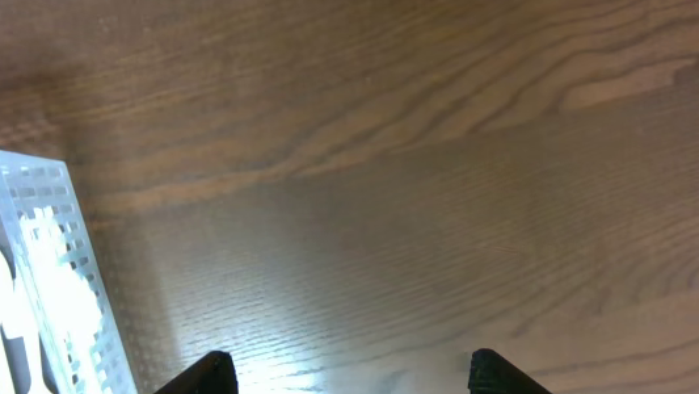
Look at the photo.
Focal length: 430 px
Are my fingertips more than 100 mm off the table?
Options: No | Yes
Yes
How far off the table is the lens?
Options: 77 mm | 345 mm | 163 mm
345 mm
